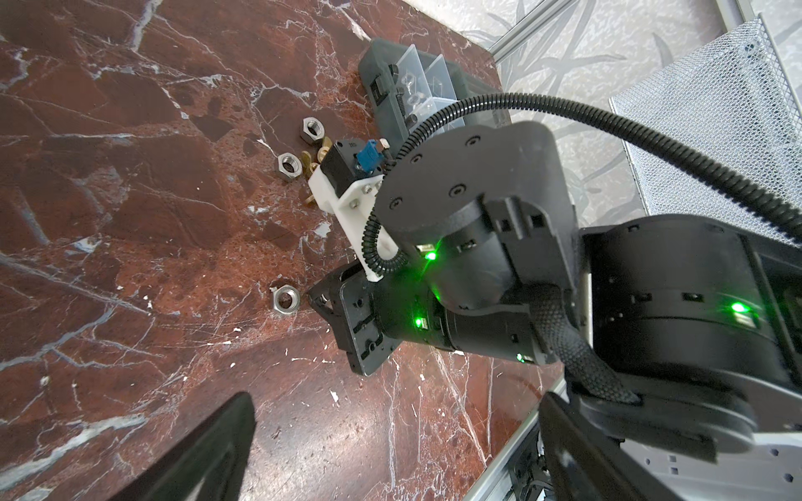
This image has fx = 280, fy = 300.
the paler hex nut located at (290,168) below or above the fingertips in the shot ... above
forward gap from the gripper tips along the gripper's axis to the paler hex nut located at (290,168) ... 24.0 centimeters
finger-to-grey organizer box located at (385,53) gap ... 40.5 centimeters
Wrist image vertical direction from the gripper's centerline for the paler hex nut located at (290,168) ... up
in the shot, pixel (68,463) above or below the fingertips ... below
